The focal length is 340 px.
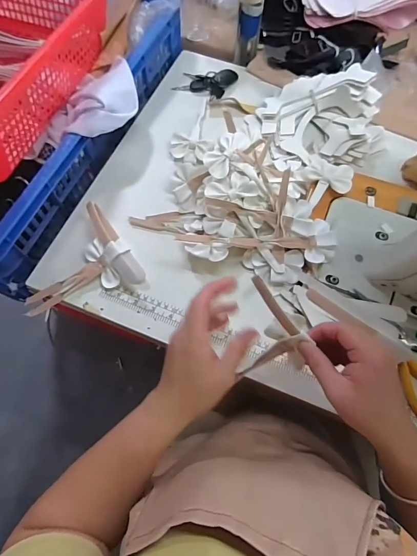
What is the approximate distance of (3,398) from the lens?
1068 millimetres

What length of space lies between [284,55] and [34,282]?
0.607m

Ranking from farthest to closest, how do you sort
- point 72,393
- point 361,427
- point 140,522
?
point 72,393 → point 361,427 → point 140,522

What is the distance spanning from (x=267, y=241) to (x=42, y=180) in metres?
0.313

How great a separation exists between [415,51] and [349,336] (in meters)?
0.683

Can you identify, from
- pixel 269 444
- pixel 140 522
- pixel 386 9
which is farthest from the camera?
pixel 386 9

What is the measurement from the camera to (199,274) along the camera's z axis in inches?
18.17

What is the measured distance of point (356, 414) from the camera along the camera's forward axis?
30.3 cm

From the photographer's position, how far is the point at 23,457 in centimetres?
100.4

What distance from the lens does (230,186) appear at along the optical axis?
447 millimetres

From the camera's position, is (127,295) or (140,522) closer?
(140,522)

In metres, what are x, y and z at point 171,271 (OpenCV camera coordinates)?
(-0.050, -0.010, 0.463)

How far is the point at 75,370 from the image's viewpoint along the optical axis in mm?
1114

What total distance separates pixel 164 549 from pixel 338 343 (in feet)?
0.719

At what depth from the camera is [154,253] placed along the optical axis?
1.536ft

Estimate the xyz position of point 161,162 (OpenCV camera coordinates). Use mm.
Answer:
(-75, -186, 541)

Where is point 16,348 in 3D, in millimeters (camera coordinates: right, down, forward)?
(-642, 236, 1126)

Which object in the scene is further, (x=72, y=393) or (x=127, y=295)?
(x=72, y=393)

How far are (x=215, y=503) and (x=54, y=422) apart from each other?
0.978 m

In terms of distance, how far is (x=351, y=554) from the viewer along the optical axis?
0.224 m

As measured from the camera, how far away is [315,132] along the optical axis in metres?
0.564

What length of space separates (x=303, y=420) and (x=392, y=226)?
1.021 ft

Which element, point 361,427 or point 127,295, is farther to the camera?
point 127,295
